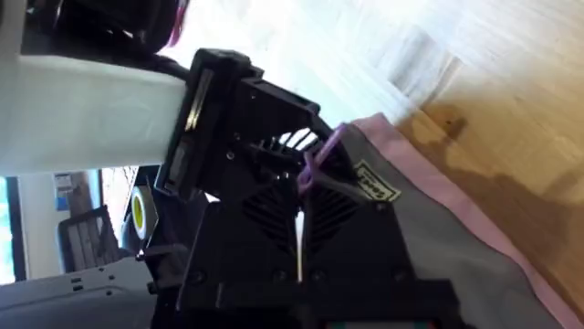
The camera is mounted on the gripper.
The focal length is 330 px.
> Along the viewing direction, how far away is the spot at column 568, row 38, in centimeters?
19.7 centimeters.
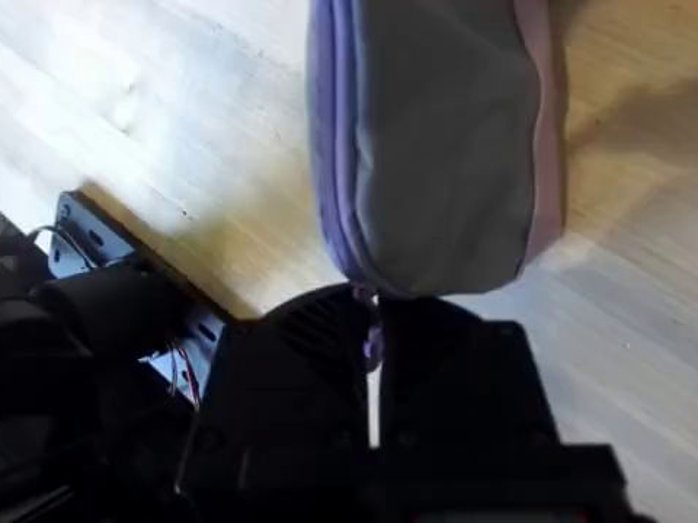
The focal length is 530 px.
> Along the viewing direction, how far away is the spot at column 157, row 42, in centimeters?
32.1 centimeters.
